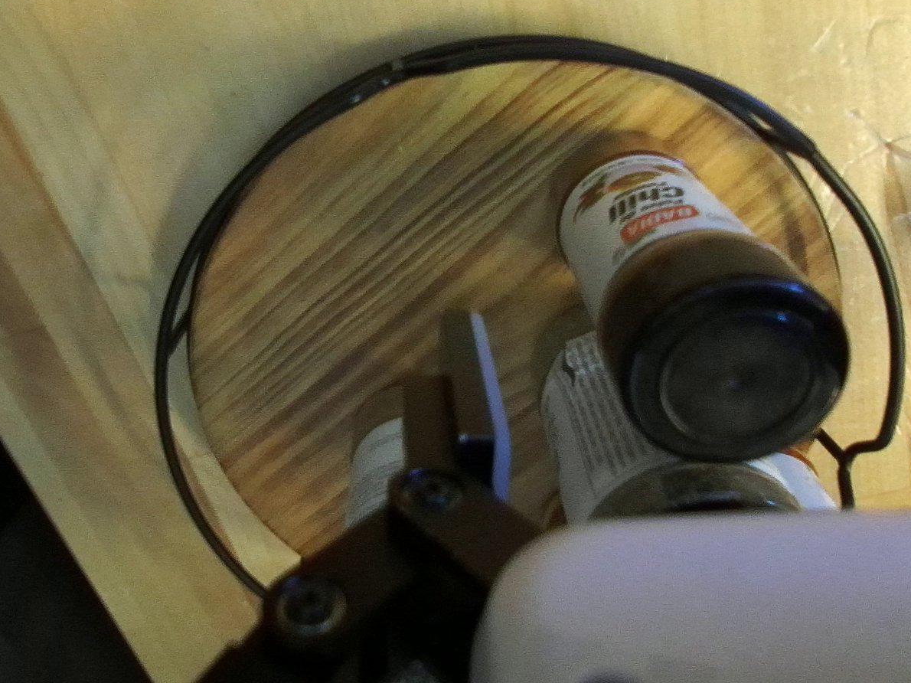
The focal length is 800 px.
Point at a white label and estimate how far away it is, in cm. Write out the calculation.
Pixel: (637, 201)
Opposite edges: (566, 259), (703, 184)
Size in the image = sqrt((703 - 566)**2 + (259 - 184)**2) = 156 px
Physical size ~ 4.0 cm
Distance from the camera = focal length * physical size / size in the image = 800 * 4.0 / 156 = 20.5 cm
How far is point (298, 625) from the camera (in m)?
0.092
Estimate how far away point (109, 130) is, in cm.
28.1
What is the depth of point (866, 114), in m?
0.267
